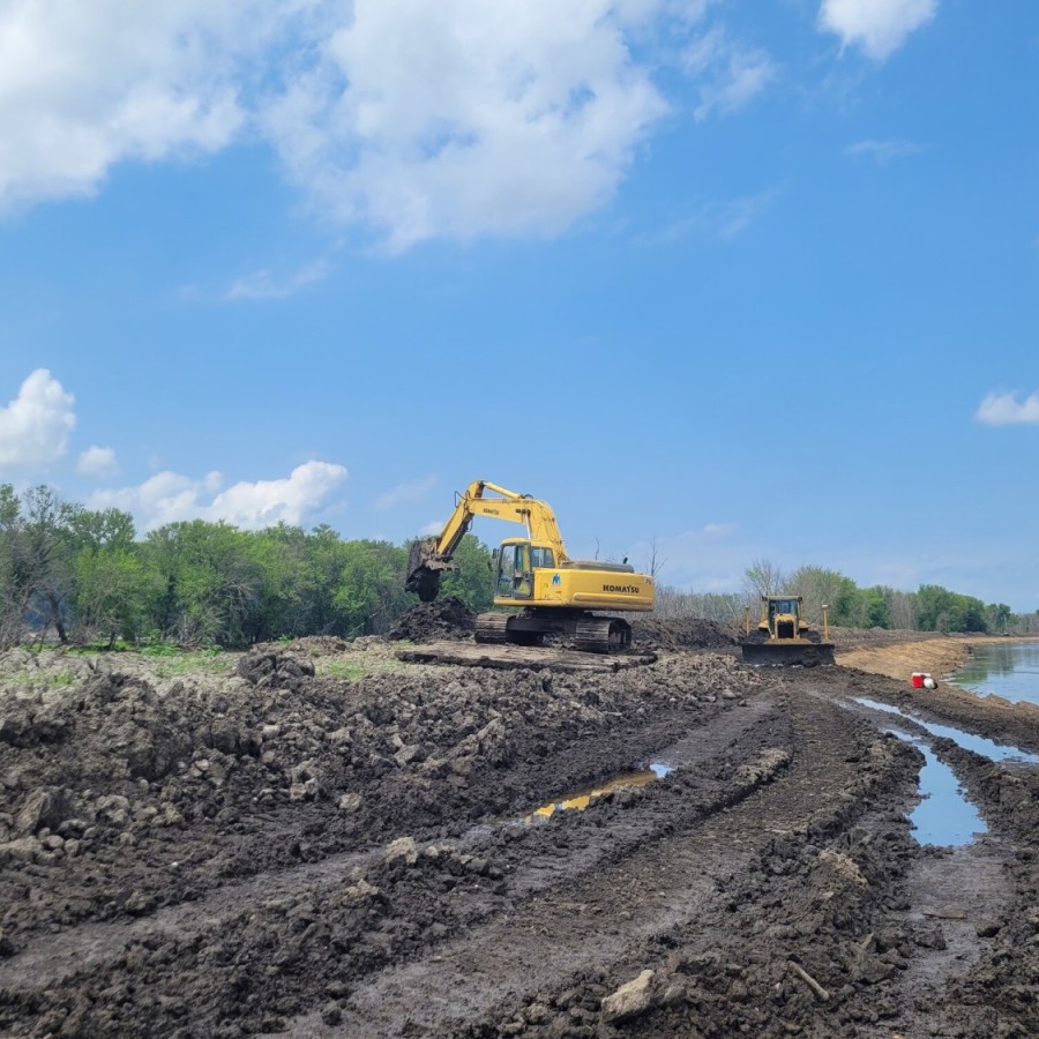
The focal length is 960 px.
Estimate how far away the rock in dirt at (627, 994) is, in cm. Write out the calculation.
Edge pixels: (603, 1018), (657, 982)
Actual size ≈ 31.6 cm
Size in pixels = √((657 - 603)² + (1018 - 982)²) = 65 px
Depth = focal length × actual size / size in pixels = 960 × 31.6 / 65 = 466.7 cm
